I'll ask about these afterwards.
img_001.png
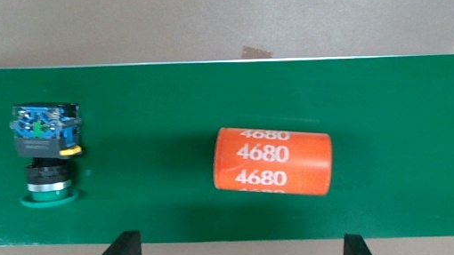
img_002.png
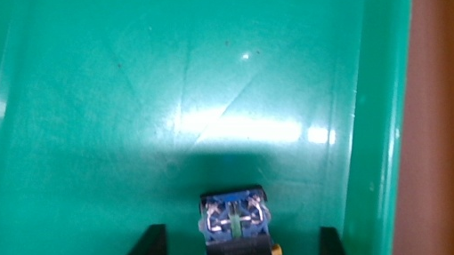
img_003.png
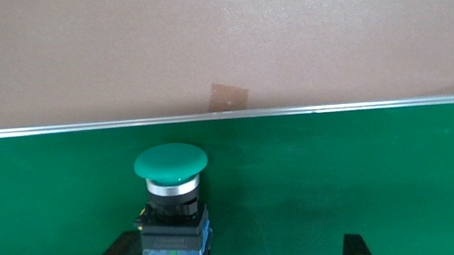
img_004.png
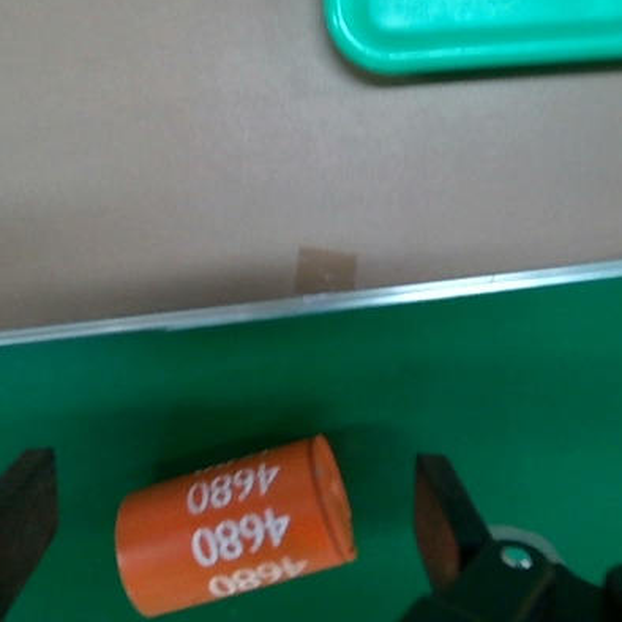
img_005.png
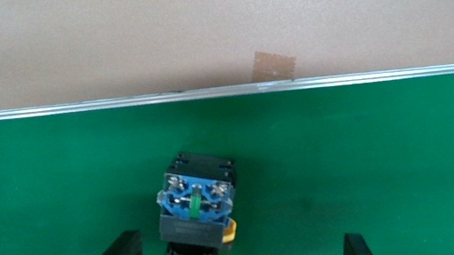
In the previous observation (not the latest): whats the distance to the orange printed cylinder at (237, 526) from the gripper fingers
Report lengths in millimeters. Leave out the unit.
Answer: 43
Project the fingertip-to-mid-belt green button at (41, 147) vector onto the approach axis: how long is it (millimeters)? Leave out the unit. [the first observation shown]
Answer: 99
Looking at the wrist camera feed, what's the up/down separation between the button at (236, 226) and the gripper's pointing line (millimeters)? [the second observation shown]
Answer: up: 3
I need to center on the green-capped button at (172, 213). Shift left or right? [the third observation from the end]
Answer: left
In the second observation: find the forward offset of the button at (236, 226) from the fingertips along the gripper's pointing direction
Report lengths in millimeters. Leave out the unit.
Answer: 11
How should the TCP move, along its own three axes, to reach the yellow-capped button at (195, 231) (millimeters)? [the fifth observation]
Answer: left: 23, up: 7, back: 4
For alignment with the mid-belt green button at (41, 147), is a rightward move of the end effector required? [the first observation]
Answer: no
